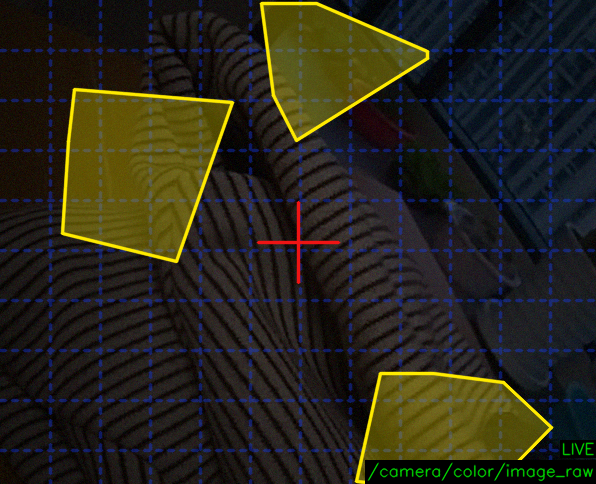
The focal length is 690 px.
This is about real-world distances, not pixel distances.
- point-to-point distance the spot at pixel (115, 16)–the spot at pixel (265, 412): 0.6 m
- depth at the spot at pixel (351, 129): 2.6 m
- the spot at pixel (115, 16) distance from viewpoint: 0.6 m
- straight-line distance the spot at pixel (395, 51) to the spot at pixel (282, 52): 0.7 m
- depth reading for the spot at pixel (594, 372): 1.9 m
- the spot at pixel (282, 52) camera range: 2.9 m
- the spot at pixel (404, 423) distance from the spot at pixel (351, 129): 2.5 m
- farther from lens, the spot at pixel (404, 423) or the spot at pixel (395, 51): The spot at pixel (395, 51)
